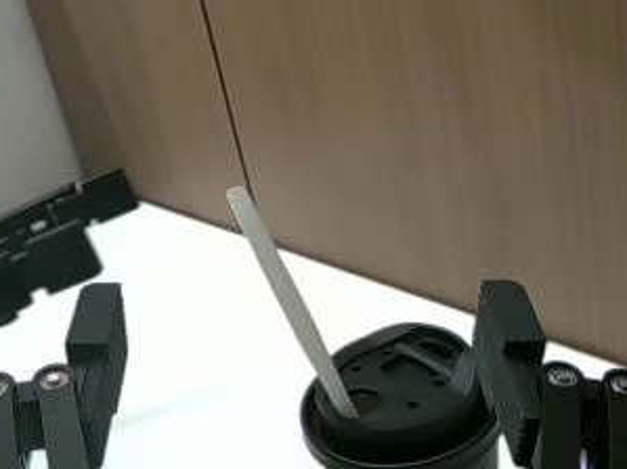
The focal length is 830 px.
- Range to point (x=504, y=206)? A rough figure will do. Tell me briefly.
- Depth: 517 mm.
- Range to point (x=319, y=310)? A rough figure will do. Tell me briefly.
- Depth: 642 mm.
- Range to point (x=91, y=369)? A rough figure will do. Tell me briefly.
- Depth: 157 mm.
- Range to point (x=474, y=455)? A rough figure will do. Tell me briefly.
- Depth: 344 mm.
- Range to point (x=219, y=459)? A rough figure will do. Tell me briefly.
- Depth: 519 mm.
